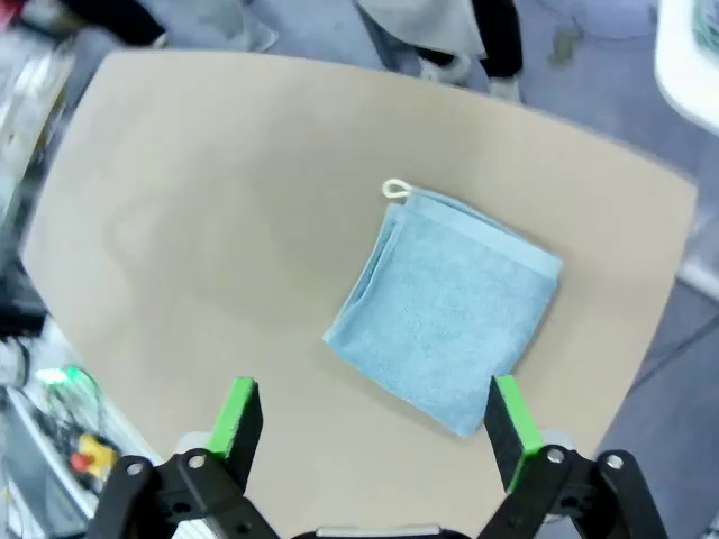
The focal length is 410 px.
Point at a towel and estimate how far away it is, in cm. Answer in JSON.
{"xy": [451, 309], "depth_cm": 36.3}
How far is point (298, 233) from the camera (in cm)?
46.3
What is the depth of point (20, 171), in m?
1.30
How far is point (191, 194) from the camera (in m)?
0.55
